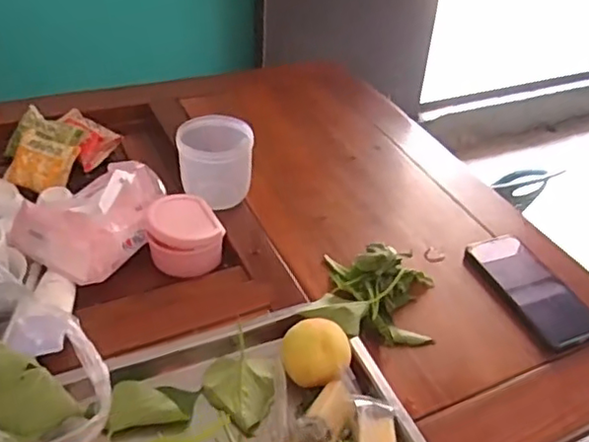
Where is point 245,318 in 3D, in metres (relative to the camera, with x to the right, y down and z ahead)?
(-0.051, 0.101, 0.645)

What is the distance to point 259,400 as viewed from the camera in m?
0.552

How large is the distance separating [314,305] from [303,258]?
0.360 feet

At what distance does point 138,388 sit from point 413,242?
1.239ft

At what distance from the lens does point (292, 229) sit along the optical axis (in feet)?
2.496

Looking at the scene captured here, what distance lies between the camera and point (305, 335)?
1.819 feet

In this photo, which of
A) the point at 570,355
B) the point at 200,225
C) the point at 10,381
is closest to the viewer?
the point at 10,381

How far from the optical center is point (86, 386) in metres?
0.555

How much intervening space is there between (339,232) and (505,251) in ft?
0.657

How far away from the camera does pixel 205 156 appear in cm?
75.3

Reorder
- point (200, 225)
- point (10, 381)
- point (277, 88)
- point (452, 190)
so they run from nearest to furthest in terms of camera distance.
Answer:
point (10, 381) → point (200, 225) → point (452, 190) → point (277, 88)

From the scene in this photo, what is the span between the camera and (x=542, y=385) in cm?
58.9

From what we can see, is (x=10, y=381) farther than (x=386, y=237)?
No

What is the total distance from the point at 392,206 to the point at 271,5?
91.4 centimetres

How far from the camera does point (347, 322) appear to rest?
0.607m

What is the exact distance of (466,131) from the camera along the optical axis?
2.301 meters

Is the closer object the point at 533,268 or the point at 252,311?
the point at 252,311

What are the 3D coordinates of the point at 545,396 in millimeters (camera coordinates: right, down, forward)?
(240, 168, 578)

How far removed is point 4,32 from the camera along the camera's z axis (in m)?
1.520

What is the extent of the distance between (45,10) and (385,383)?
135.5 cm

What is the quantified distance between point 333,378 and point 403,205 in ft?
1.093

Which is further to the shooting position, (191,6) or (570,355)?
(191,6)

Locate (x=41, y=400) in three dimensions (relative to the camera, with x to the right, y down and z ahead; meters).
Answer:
(-0.205, 0.146, 0.517)
